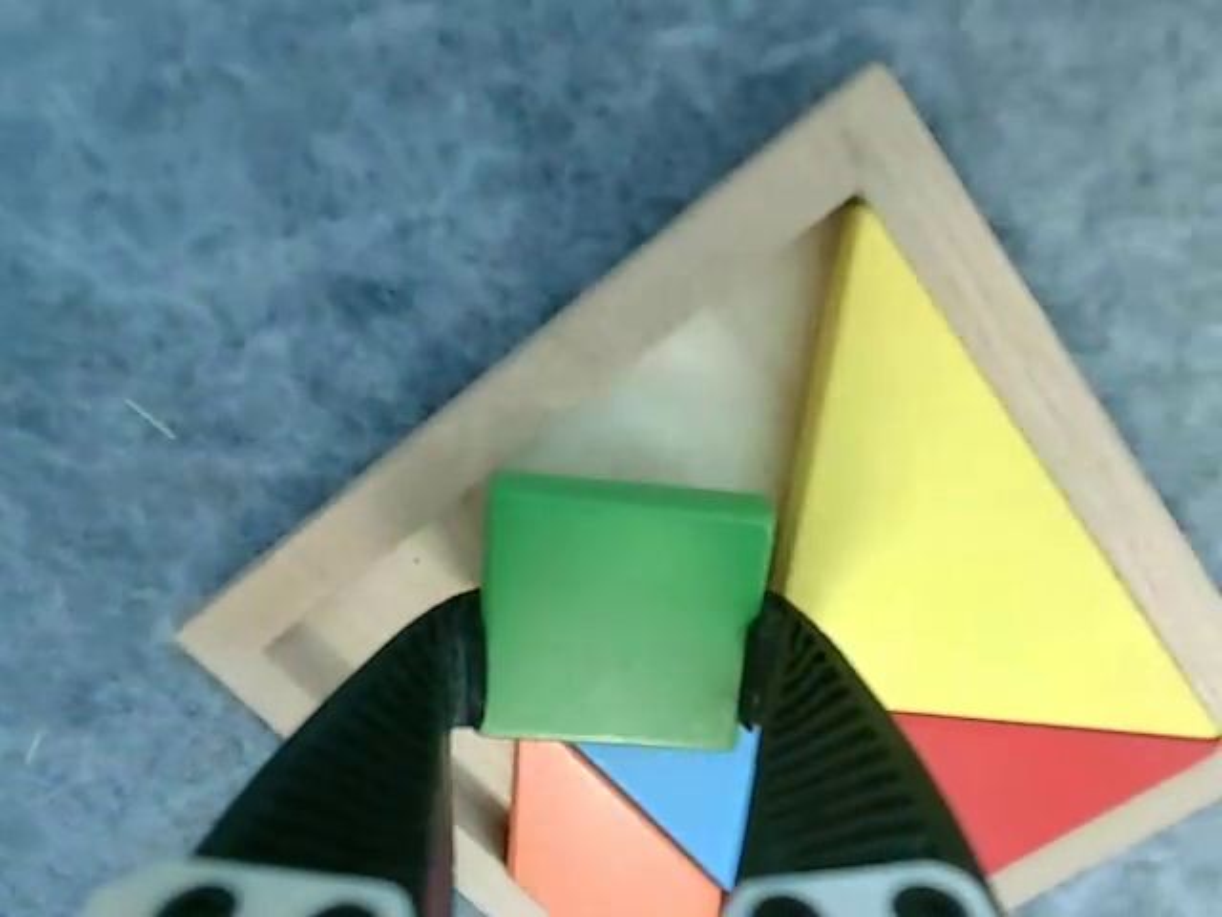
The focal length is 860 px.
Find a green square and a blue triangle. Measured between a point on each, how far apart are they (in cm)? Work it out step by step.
Green square: pixel (621, 587), depth ~ 10.9 cm
Blue triangle: pixel (694, 793), depth ~ 13.1 cm
Difference in the image plane ~ 3.6 cm
Depth difference = 13.1 - 10.9 = 2.2 cm
Straight-line distance = sqrt(difference in the image plane**2 + depth difference**2) = sqrt(3.6**2 + 2.2**2) = 4.2 cm
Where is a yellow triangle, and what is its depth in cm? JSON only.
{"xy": [944, 562], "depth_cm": 11.7}
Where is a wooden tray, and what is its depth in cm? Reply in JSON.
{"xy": [663, 377], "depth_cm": 11.5}
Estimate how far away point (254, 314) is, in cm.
11.4
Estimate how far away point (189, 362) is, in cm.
11.6
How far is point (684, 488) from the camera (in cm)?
11.0
